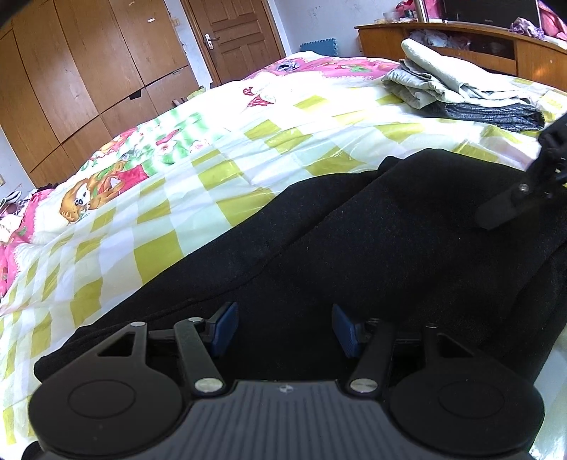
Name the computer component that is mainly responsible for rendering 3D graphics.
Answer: The GPU (graphics processing unit)
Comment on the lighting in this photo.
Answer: The room is brightly and fairly evenly lit.
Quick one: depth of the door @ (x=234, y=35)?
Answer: 201 centimeters
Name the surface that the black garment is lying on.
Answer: A bed with a checked cover
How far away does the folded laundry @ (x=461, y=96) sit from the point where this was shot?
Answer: 26 centimeters
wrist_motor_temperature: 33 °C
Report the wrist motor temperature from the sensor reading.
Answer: 33 °C
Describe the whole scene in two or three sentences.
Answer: A black garment is spread out on a bed with a checked yellow, white and grey cover, with a dark gripper at the bottom edge and another dark mechanical part reaching in from the right. A small stack of folded clothes lies farther back, near a bright cartoon-print fabric. Wooden cabinets, a brown door and a wooden piece of furniture are in the background.
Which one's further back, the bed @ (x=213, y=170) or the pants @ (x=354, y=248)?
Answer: the bed
